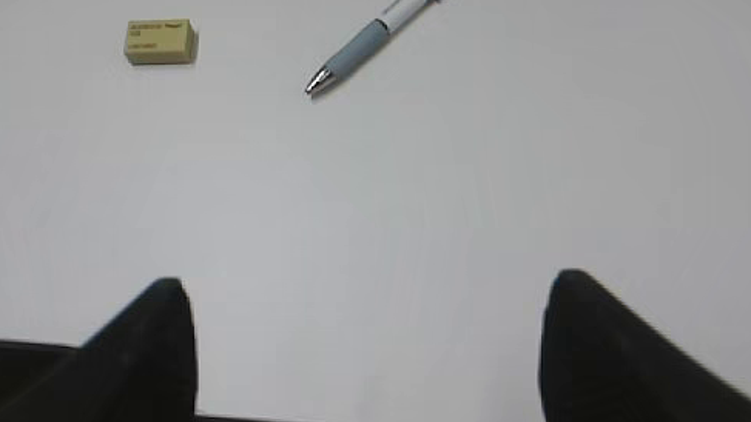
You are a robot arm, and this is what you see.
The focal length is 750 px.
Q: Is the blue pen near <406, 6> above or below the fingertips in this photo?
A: above
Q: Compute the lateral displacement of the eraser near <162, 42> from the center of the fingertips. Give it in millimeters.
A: left 100 mm
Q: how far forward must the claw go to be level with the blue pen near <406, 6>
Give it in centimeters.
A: approx. 29.1 cm
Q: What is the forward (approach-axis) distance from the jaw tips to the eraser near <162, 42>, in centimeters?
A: approx. 28.2 cm
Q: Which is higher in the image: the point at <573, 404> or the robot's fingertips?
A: the robot's fingertips
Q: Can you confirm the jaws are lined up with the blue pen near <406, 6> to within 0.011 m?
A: no
